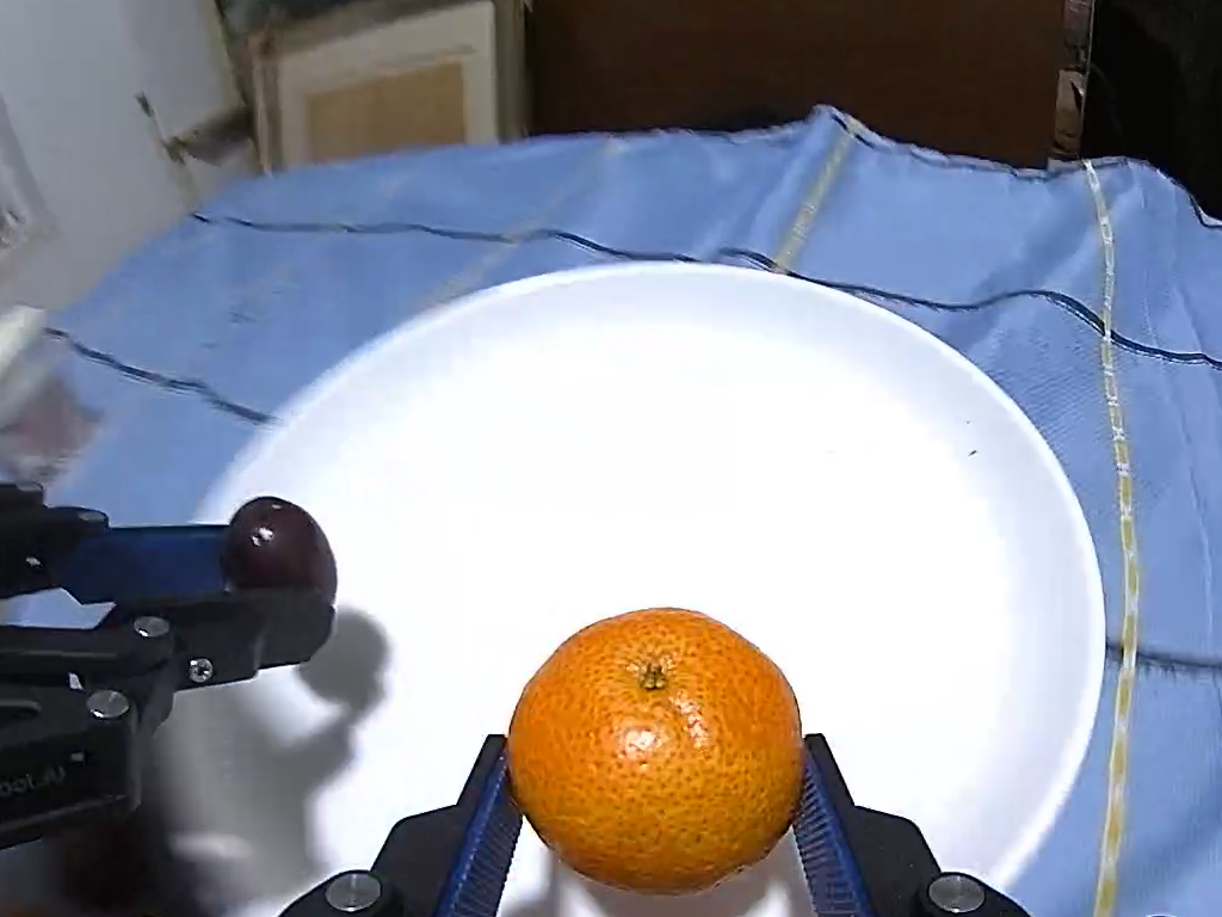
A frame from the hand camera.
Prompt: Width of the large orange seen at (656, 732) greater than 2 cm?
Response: Yes

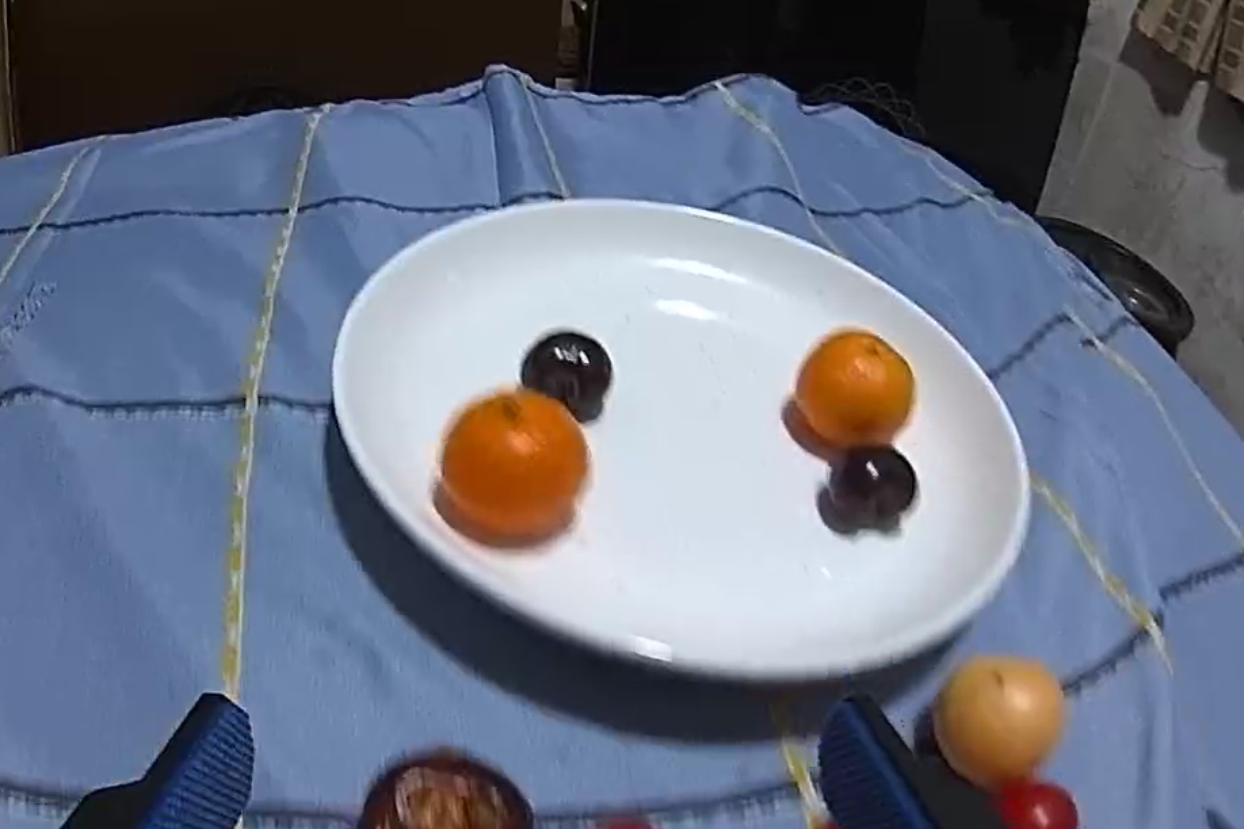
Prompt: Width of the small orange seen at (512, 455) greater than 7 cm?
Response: No

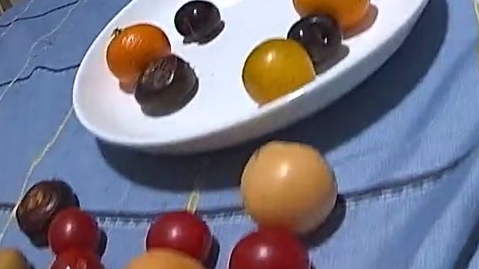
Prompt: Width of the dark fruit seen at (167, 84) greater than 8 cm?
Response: No

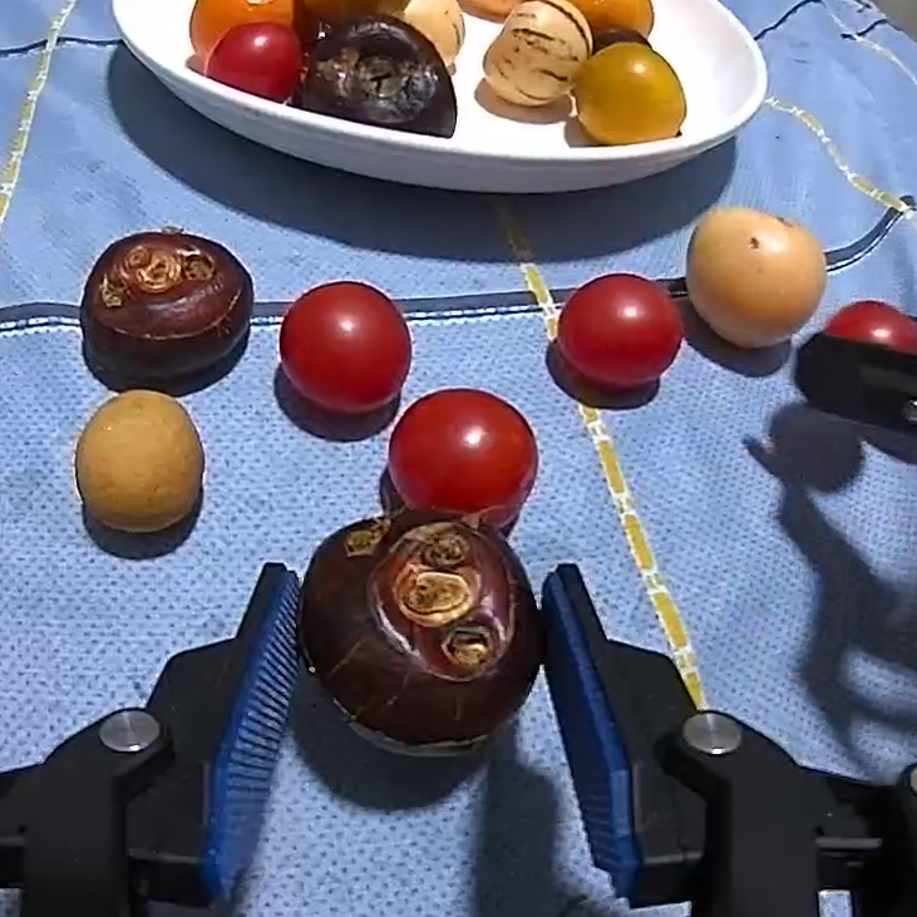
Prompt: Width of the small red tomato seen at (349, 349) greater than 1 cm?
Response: Yes

